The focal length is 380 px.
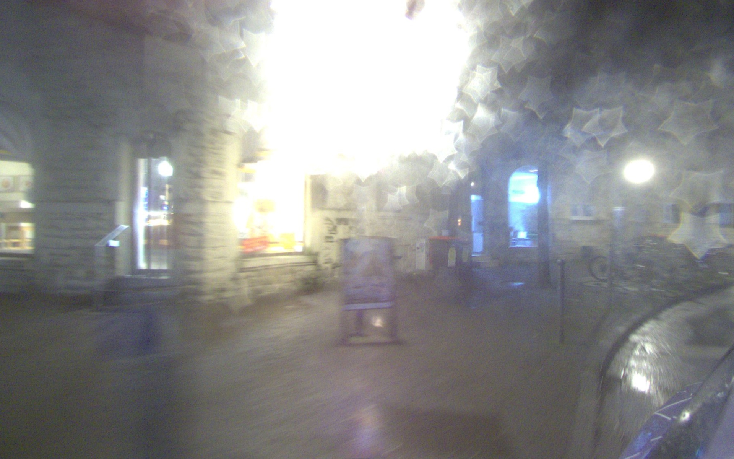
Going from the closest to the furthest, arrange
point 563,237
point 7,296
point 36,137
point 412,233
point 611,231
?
point 7,296 < point 36,137 < point 412,233 < point 563,237 < point 611,231

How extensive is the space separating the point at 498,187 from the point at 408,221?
16.1 ft

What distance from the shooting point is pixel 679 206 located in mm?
19916

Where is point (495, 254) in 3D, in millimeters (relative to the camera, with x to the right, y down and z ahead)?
(4706, 1015, 13425)

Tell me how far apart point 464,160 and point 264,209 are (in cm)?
742

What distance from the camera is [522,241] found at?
55.0ft

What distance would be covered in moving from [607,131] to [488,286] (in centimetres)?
1317

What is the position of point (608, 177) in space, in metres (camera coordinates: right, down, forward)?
(11.16, -2.07, 17.21)

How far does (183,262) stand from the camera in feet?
20.5

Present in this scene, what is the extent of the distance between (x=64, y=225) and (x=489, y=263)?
11226mm

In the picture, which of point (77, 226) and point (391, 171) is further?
point (391, 171)

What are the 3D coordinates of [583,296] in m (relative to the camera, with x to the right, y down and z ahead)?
(4.48, 1.39, 7.68)

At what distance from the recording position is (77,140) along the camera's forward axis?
6.66m

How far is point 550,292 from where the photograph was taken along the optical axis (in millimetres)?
7891

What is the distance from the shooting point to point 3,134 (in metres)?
6.41

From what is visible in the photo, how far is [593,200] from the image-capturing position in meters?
17.1

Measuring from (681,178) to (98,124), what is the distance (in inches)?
896

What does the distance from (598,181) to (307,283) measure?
15.4 meters

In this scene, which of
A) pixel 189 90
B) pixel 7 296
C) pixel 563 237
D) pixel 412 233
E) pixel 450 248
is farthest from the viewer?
pixel 563 237

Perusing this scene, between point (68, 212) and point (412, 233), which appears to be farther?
point (412, 233)

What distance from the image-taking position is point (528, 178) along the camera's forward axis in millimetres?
16992

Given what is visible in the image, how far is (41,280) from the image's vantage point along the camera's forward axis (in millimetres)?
6711
